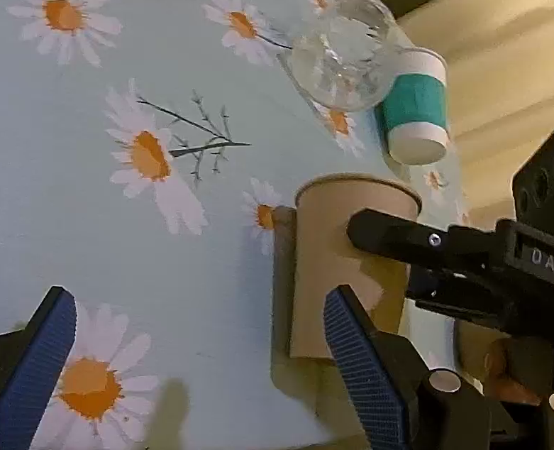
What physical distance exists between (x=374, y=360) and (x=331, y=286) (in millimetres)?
109

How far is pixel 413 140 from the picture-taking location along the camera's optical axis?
36.3cm

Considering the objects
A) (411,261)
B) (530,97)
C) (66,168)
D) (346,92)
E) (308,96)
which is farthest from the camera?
(530,97)

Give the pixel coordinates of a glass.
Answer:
[342,56]

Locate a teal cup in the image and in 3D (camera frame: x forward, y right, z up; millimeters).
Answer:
(413, 112), at (364, 123, 95)

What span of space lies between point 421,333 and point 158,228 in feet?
0.886

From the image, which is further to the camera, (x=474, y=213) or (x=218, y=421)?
(x=474, y=213)

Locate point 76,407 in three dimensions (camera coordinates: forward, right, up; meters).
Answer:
(0.130, -0.066, -0.065)

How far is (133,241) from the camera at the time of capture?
16.6cm

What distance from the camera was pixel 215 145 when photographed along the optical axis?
21.6 centimetres

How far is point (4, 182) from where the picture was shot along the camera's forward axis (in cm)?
12.9

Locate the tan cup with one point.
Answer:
(333, 275)

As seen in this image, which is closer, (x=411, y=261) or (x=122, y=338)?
(x=122, y=338)

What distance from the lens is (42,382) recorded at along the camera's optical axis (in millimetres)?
86

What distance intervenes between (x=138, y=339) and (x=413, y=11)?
138.8cm

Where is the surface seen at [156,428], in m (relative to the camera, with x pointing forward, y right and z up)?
(0.152, -0.043, -0.080)

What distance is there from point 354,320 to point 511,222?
3.66 inches

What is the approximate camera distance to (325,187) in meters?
0.212

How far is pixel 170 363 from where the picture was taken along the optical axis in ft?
0.543

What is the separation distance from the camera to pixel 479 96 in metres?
1.098
